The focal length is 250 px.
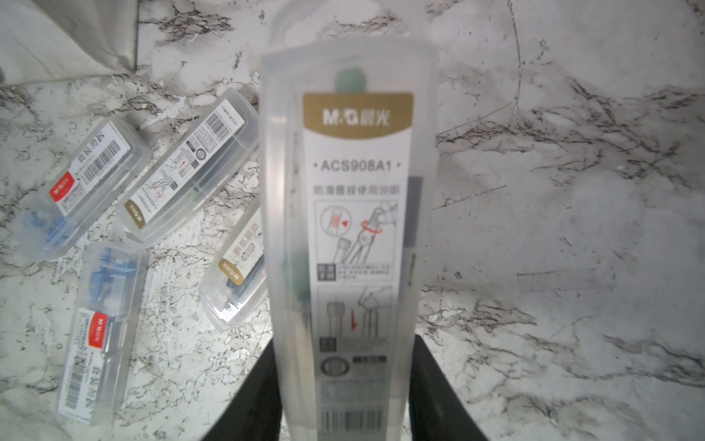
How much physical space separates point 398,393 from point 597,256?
0.581 feet

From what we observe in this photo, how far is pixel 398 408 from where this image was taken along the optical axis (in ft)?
0.255

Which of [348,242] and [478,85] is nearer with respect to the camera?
[348,242]

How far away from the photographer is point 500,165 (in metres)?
0.177

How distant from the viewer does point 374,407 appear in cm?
7.2

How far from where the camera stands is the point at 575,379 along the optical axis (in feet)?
0.552

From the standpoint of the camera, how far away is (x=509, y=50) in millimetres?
179

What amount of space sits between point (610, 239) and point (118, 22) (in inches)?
16.06

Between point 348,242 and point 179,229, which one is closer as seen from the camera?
point 348,242

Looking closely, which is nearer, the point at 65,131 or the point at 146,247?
the point at 146,247

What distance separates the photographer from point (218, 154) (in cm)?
17.8

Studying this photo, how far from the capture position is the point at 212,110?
180 mm

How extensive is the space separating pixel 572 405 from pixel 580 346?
0.035m

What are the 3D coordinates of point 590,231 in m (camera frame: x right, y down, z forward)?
(0.158, 0.006, 0.171)

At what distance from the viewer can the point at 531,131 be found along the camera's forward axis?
17.6 cm

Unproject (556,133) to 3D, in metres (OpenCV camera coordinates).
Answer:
(0.140, -0.056, 0.174)

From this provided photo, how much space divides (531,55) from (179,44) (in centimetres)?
27.9

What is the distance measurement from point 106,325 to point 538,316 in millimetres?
311

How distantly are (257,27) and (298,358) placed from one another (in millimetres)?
235

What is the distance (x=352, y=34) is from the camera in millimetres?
189

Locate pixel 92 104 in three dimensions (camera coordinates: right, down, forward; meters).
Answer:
(-0.234, -0.097, 0.210)

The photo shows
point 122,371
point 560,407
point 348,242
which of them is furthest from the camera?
point 122,371

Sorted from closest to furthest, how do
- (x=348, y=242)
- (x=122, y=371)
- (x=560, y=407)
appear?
(x=348, y=242) < (x=560, y=407) < (x=122, y=371)
